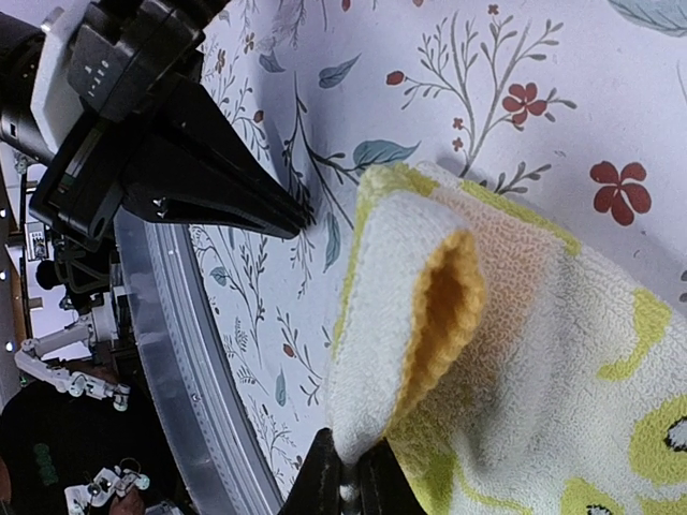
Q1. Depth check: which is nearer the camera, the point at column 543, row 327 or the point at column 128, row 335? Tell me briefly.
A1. Looks like the point at column 543, row 327.

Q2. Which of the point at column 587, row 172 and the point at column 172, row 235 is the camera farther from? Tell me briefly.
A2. The point at column 172, row 235 is the more distant one.

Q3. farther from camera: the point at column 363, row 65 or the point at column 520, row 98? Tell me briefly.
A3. The more distant is the point at column 363, row 65.

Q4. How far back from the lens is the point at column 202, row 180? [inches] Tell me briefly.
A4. 5.1 inches or so.

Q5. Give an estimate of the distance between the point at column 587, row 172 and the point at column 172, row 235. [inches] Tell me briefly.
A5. About 14.5 inches.

